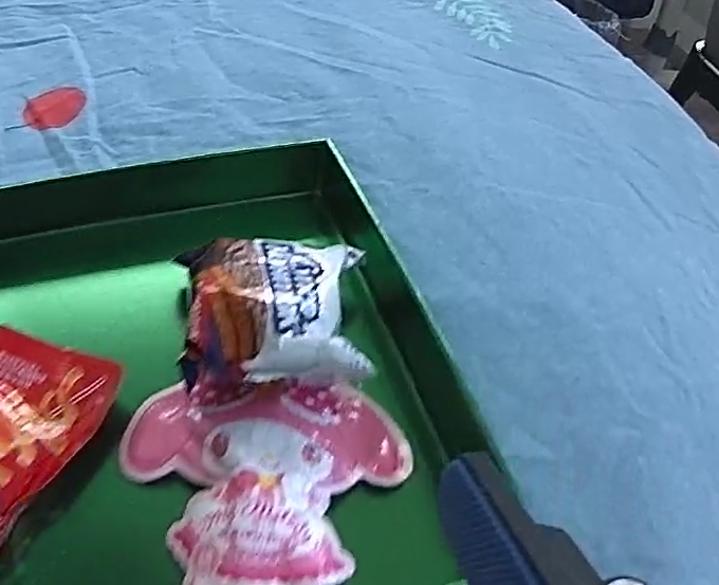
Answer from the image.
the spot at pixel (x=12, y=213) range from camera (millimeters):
273
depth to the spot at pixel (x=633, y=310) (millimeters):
297
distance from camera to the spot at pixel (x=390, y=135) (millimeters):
370
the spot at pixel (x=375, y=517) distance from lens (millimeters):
220
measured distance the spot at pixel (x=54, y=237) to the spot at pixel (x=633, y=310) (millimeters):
281
